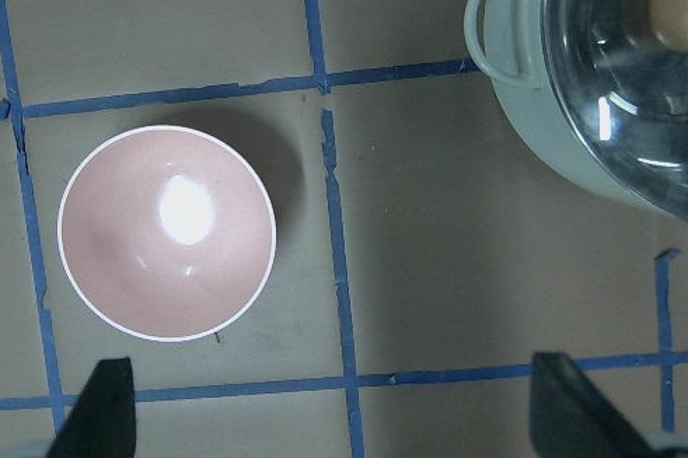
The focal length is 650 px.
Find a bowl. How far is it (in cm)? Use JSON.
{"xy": [168, 226], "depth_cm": 50.2}
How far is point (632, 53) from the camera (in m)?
0.421
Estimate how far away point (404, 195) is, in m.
0.492
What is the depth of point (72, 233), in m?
0.452
